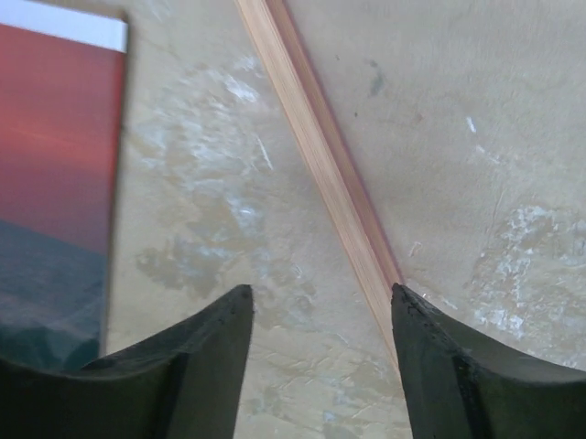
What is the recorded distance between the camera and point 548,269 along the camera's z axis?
200 mm

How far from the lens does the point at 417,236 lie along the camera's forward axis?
8.58 inches

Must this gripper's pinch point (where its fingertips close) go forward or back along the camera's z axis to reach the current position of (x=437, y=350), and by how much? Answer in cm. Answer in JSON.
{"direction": "back", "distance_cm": 6.3}

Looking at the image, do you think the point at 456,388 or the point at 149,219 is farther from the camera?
the point at 149,219

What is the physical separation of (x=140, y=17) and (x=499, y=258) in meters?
0.248

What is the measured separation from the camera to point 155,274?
27.6 centimetres

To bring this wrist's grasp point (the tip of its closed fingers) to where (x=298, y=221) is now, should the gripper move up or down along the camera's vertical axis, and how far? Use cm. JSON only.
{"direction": "up", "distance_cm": 2.7}

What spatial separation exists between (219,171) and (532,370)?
0.208 m

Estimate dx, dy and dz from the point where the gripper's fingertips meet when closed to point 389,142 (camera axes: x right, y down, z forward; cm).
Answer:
(4.2, -7.0, 6.5)

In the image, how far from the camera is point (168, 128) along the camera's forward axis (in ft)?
0.823

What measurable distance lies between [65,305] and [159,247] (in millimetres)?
95

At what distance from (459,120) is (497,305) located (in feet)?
0.343

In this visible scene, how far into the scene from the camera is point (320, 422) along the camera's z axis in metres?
0.262

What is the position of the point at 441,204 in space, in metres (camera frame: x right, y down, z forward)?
(0.081, -0.008, 0.211)

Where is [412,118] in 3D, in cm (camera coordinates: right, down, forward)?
(6.3, -5.4, 20.7)

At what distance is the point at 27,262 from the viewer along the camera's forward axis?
30.4cm

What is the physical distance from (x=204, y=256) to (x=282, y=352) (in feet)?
0.264

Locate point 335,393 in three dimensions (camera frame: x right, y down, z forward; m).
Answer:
(0.028, 0.113, 0.254)

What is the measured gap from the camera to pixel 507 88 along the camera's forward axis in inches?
7.48

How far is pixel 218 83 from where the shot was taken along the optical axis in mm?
235

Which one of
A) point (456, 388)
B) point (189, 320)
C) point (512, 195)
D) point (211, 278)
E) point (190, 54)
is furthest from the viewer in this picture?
point (211, 278)

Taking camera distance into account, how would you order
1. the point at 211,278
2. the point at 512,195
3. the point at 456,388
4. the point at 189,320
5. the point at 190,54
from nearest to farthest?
the point at 456,388
the point at 189,320
the point at 512,195
the point at 190,54
the point at 211,278

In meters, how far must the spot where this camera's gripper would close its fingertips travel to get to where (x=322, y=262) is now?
0.091

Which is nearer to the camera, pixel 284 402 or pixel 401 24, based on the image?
pixel 401 24

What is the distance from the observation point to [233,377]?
11.7cm

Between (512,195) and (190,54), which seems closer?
(512,195)

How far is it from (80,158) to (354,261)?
19.0cm
